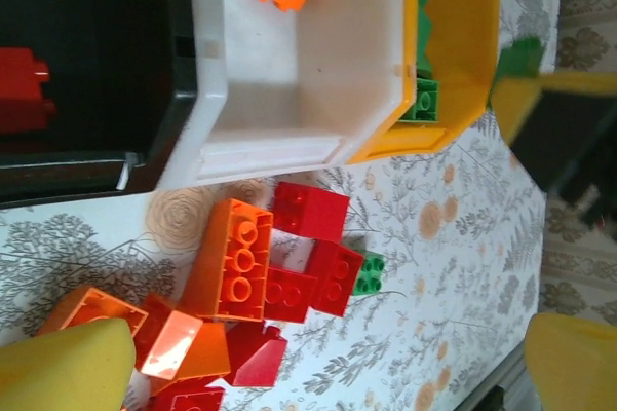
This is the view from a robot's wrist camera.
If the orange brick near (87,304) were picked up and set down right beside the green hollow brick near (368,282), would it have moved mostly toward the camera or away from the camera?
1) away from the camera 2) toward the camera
1)
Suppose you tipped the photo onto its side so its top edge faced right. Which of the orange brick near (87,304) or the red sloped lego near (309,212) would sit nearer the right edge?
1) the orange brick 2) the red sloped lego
2)
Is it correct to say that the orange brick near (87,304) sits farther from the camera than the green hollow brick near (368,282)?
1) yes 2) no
2)
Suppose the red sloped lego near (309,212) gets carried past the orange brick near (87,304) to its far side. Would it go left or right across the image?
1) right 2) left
2)
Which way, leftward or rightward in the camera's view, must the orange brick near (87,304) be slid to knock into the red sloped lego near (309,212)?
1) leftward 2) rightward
2)
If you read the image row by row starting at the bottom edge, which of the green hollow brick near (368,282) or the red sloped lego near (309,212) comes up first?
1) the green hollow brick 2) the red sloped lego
1)
